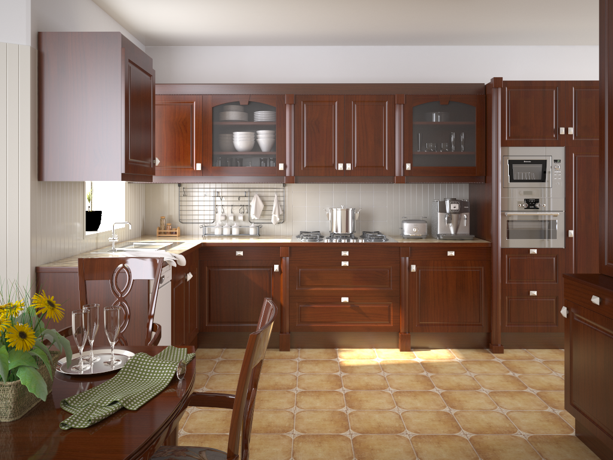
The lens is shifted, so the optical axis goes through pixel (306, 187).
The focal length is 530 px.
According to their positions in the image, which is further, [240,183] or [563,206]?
[240,183]

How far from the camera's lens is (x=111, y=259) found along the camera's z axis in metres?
2.15

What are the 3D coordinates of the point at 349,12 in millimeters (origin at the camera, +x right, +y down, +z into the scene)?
(299, -1222, 3702)

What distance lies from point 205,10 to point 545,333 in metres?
3.44

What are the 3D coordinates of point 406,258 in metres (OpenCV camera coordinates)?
(0.75, 0.53, 3.96)

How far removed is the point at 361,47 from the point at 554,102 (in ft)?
5.28

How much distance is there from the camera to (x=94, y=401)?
3.67ft

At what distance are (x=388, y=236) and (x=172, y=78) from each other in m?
2.30

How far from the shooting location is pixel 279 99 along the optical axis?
4.11 m

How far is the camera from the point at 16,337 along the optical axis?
1.09 metres

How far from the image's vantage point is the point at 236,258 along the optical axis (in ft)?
13.1

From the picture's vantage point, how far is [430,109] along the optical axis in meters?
4.10

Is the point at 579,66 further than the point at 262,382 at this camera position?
Yes

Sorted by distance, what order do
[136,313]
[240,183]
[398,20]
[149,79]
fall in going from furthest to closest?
[240,183], [398,20], [149,79], [136,313]

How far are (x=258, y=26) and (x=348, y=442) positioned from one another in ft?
9.54

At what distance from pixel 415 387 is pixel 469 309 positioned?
38.6 inches

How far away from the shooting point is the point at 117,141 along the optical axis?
2.76 meters

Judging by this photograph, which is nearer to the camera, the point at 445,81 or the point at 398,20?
the point at 398,20

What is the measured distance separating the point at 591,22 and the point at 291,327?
3.18 metres

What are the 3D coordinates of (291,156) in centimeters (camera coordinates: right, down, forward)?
(-12, -24, 408)

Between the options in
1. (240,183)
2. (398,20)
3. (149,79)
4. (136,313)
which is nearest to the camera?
(136,313)

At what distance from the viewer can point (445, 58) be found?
456 cm

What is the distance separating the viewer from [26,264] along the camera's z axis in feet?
8.78
